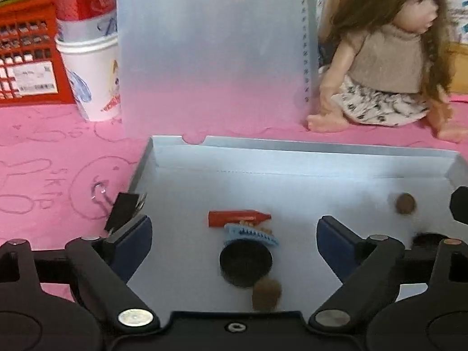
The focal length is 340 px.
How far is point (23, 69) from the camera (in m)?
0.362
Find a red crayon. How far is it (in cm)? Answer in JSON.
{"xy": [238, 217], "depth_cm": 24.3}
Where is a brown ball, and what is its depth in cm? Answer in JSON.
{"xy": [266, 295], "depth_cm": 18.6}
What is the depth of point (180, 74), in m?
0.351
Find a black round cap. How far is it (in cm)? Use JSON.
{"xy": [245, 263], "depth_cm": 20.6}
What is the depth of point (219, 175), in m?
0.286
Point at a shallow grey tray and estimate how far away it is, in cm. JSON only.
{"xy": [283, 162], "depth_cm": 29.0}
